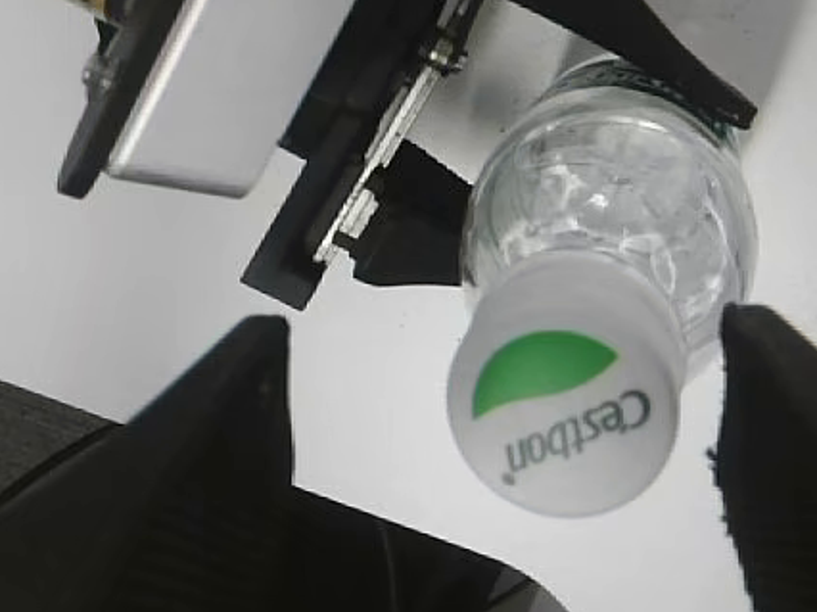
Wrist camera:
The width across the white cap works out to 2.9 centimetres.
Of the white cap and the bottle, the one nearer the lens is the white cap.
